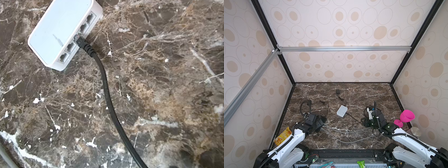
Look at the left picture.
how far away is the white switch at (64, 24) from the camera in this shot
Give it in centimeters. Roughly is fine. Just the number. 24
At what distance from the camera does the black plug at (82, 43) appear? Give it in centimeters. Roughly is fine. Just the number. 23
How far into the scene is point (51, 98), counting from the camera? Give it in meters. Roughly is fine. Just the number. 0.26
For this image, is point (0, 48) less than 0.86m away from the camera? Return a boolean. True
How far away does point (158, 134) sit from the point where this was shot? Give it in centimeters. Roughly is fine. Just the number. 18
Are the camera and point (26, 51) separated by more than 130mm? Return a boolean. True
